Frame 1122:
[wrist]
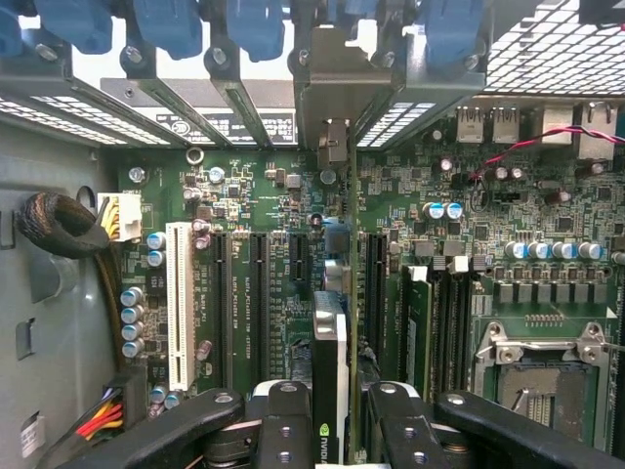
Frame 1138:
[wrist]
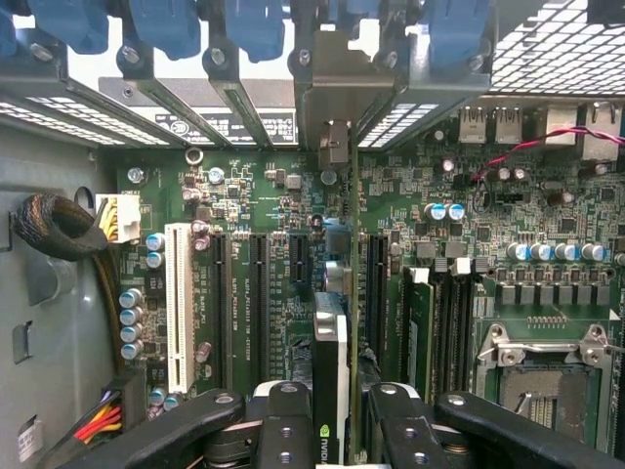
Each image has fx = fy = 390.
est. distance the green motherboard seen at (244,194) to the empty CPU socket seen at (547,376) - 0.193 m
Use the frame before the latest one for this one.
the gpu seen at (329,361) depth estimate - 0.125 m
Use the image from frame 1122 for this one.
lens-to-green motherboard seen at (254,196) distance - 0.203 m
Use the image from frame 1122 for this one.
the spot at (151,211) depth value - 0.202 m
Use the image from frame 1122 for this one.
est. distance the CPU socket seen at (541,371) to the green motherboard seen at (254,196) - 0.185 m
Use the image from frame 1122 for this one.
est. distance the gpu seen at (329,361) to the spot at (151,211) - 0.130 m
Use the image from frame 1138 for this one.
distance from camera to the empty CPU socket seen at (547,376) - 0.210 m
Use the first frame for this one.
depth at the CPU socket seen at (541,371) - 0.211 m
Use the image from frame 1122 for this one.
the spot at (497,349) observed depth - 0.207 m
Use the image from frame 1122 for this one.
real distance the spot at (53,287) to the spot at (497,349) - 0.217 m
